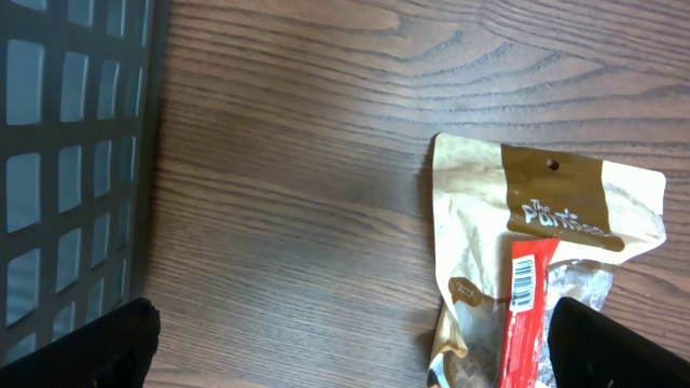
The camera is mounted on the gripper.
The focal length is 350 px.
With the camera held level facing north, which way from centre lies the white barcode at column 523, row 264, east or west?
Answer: East.
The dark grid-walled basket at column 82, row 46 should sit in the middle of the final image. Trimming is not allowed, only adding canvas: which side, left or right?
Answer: Left.
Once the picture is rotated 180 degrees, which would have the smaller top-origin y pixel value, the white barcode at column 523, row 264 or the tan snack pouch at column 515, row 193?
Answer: The white barcode.
